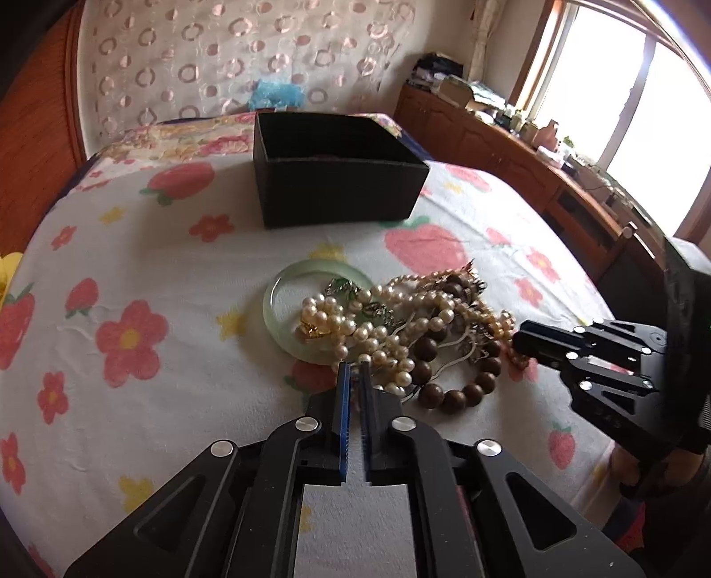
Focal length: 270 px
In this picture, how far from the camera is the spot at (142, 383)?
A: 2.2 inches B: 1.1 inches C: 4.2 inches D: 8.0 inches
C
Which of the spot at (120, 282) and the spot at (542, 397) is at the greater distance from the camera?
A: the spot at (120, 282) B: the spot at (542, 397)
B
What depth would a depth sensor at the camera report for the spot at (355, 444)?
A: 2.4 inches B: 4.7 inches
B
